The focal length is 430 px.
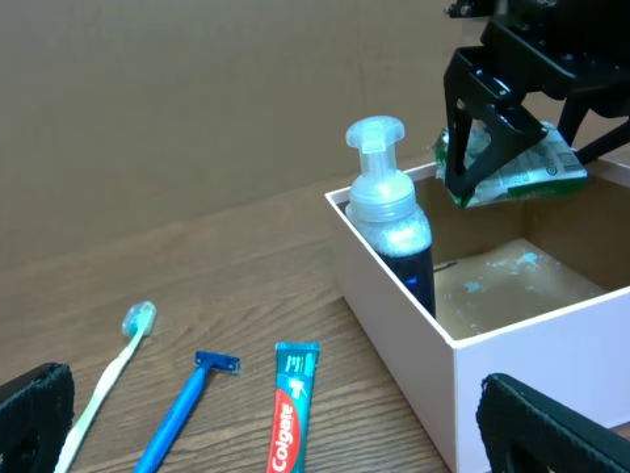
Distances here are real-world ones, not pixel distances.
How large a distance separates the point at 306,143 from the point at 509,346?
0.45 m

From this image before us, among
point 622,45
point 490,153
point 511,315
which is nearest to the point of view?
point 622,45

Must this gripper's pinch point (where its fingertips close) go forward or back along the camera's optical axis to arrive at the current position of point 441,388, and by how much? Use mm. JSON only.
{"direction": "forward", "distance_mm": 125}

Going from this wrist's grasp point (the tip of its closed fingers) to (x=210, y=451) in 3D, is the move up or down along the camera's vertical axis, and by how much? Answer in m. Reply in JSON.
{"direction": "down", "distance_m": 0.110}

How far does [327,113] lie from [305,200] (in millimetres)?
122

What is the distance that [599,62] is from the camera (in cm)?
22.1

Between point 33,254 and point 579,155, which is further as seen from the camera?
point 33,254

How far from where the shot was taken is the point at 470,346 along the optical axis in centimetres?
19.1

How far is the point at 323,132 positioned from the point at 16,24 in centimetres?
38.7

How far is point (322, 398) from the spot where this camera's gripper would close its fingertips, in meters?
0.22

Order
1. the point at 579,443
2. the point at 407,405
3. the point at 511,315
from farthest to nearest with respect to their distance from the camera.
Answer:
the point at 511,315 > the point at 407,405 > the point at 579,443

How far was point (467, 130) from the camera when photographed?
10.82 inches

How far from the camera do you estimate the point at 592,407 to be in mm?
238

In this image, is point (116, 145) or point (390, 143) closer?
point (390, 143)

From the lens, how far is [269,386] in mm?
319

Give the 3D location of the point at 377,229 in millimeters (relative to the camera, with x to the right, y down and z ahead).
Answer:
(39, -5, 280)

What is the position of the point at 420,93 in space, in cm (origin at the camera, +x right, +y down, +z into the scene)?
(14.6, -19.9, 61.0)

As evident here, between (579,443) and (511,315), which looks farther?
(511,315)

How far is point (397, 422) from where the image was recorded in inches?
10.97

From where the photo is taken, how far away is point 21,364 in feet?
1.27

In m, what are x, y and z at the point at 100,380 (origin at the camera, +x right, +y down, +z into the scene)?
(-0.182, 0.122, 0.343)

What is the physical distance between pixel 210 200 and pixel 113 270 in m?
0.16

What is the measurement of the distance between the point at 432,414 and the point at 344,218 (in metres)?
0.14

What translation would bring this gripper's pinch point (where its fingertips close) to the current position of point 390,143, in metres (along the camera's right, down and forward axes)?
(0.055, -0.090, 0.169)

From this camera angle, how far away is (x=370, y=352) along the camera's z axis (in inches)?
13.13

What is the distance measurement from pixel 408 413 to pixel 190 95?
43.8 centimetres

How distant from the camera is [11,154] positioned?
1.638ft
